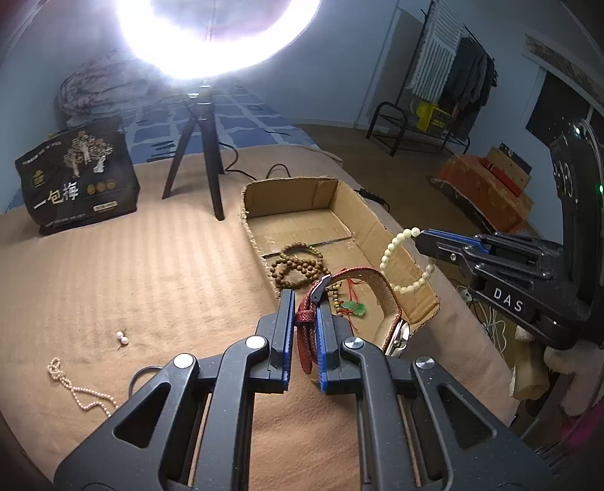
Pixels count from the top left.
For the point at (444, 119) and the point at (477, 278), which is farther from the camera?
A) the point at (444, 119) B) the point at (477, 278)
A
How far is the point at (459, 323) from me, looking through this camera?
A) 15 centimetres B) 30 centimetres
B
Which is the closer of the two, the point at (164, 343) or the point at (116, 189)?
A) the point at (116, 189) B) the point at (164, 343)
B
